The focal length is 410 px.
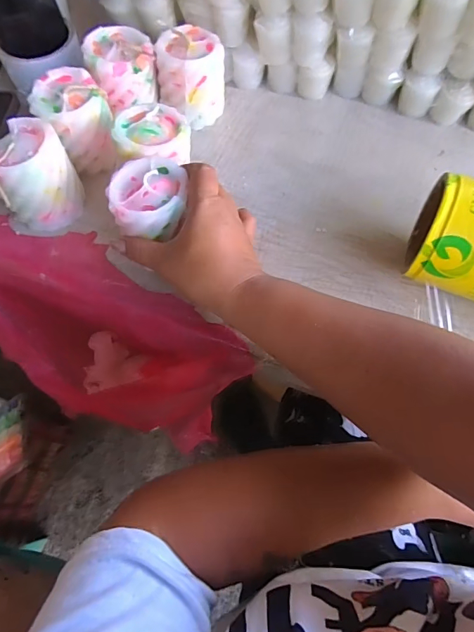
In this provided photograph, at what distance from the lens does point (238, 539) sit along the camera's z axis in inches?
10.36

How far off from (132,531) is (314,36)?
0.455 meters

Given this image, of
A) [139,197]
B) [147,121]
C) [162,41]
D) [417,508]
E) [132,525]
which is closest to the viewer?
[132,525]

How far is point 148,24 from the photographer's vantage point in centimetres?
43.5

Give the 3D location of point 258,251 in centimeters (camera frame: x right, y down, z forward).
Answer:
(2.0, -6.0, 38.4)

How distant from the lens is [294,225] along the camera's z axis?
0.398m

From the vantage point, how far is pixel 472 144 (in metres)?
0.446

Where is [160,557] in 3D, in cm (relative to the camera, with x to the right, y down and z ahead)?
(-4.4, 14.0, 23.8)

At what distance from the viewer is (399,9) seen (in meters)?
0.362

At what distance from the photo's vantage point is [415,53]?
0.411 m

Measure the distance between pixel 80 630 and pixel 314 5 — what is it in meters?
0.499

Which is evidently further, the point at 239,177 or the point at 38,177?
the point at 239,177

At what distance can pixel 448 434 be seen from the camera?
0.216m

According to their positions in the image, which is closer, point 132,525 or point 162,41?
point 132,525

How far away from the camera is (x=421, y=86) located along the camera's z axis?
0.433 metres

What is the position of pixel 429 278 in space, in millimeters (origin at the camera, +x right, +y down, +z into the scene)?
(153, -30, 327)

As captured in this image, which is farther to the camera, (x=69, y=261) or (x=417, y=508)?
(x=69, y=261)

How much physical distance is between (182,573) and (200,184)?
0.853 ft

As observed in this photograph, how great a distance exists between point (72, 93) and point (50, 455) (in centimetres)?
86.7

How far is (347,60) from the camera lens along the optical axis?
42.6 cm

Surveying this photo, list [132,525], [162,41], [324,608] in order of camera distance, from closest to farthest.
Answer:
[324,608]
[132,525]
[162,41]

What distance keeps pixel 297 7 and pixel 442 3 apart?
0.127 meters

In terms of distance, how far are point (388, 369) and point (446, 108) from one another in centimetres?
35.1
